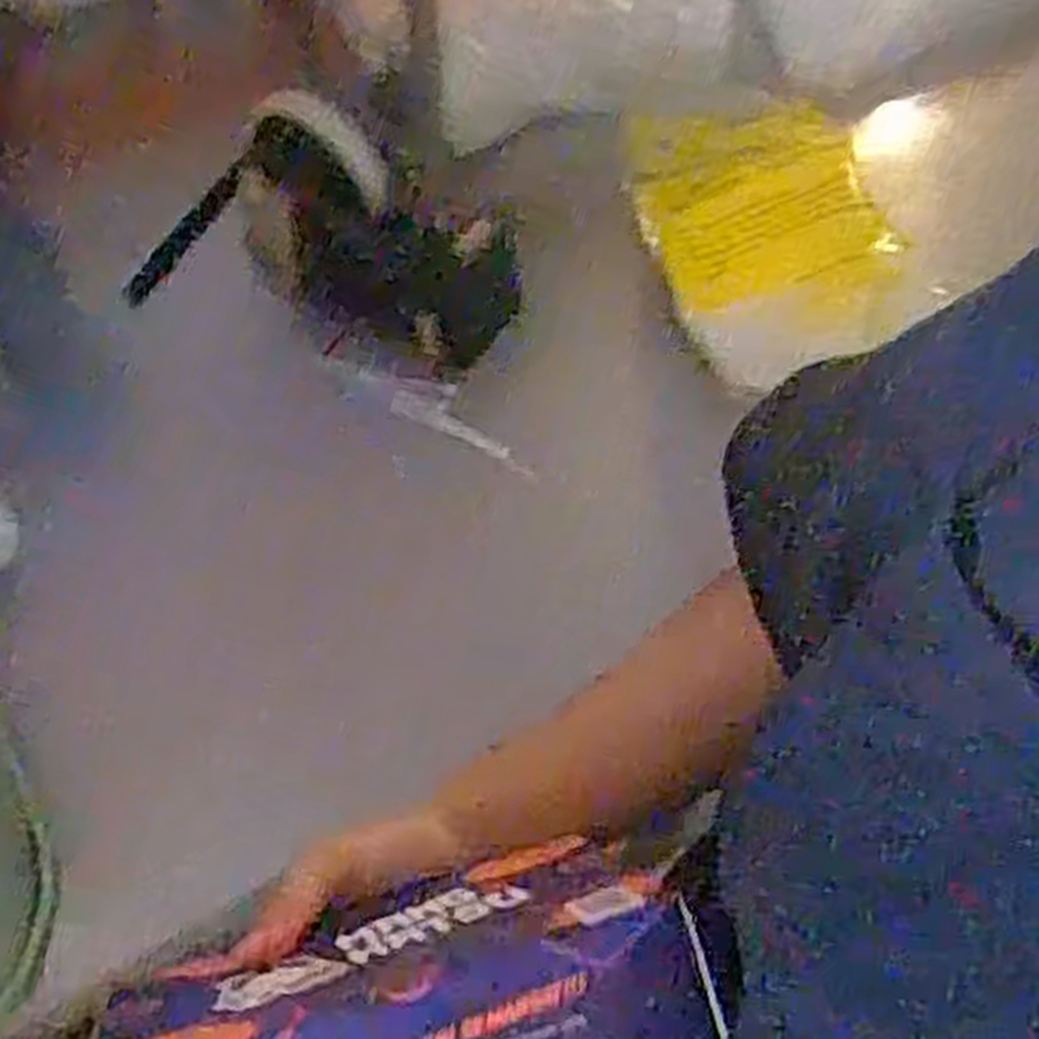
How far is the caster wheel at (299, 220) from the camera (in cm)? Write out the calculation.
Endpoints: (209, 187), (475, 365)
Actual size ≈ 17.4 cm
Apparent size = √((475 - 209)² + (365 - 187)²) = 320 px
Focal length ≈ 1210 px
Depth = focal length · actual size / apparent size = 1210 · 17.4 / 320 = 65.8 cm
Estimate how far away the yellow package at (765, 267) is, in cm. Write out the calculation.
Endpoints: (639, 118), (766, 392)
Actual size ≈ 17.5 cm
Apparent size = √((766 - 639)² + (392 - 118)²) = 302 px
Depth = focal length · actual size / apparent size = 1210 · 17.5 / 302 = 70.1 cm
